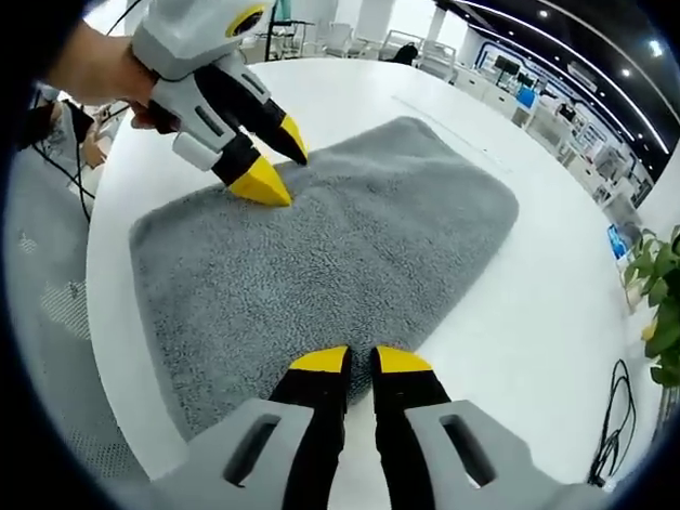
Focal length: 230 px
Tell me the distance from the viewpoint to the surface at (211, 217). ~16.0 centimetres
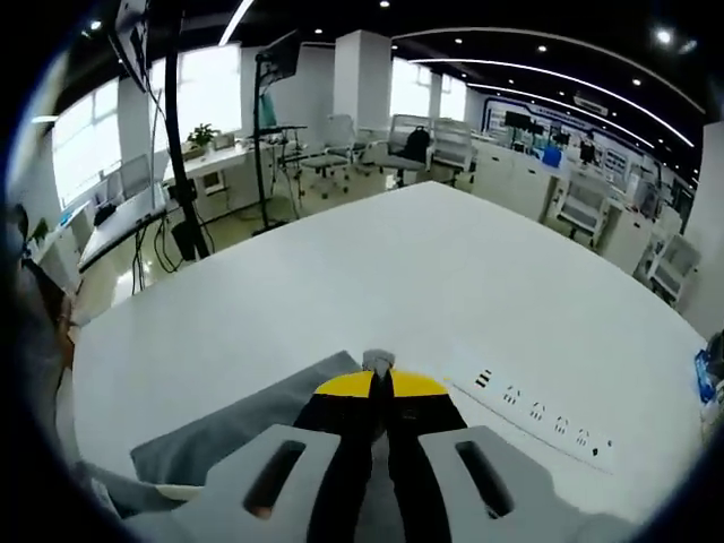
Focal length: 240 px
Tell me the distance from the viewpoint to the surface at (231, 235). ~217.4 centimetres
